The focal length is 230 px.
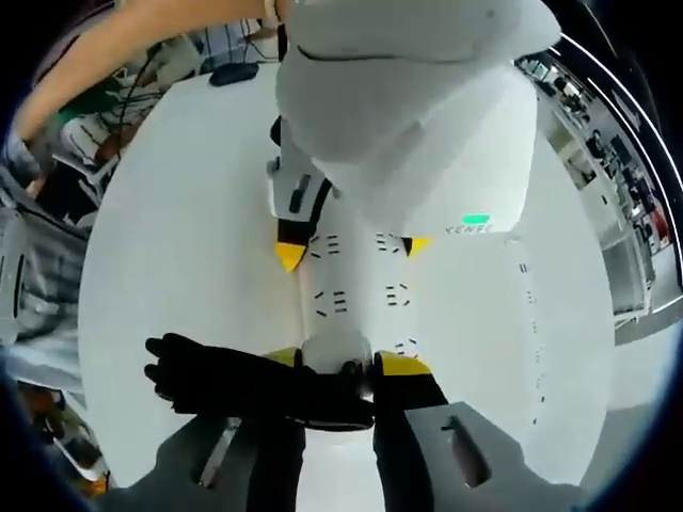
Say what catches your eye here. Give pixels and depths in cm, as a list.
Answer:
- strip (358, 293): 15.9 cm
- charger (336, 347): 10.2 cm

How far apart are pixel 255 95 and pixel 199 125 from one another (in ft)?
0.338

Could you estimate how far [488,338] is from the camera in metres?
0.192

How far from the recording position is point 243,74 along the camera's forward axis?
0.929 ft

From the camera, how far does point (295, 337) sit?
0.564ft

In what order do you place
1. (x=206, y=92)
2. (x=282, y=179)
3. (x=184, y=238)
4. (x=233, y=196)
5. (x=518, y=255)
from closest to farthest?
(x=282, y=179) < (x=184, y=238) < (x=233, y=196) < (x=518, y=255) < (x=206, y=92)

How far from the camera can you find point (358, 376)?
8.3 cm

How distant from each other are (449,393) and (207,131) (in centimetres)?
42.4

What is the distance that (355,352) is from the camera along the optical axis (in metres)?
0.101

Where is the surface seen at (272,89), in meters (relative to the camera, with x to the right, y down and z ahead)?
(-0.112, -0.275, 0.289)

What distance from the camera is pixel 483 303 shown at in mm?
205

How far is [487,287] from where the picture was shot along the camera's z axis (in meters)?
0.212

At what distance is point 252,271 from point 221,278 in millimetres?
30

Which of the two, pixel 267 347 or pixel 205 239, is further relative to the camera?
pixel 205 239

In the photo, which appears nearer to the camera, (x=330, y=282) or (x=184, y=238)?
(x=330, y=282)

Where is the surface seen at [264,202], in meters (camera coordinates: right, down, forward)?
(-0.075, -0.052, 0.211)

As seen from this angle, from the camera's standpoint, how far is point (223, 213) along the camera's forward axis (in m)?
0.201

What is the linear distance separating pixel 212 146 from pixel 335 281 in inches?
9.14
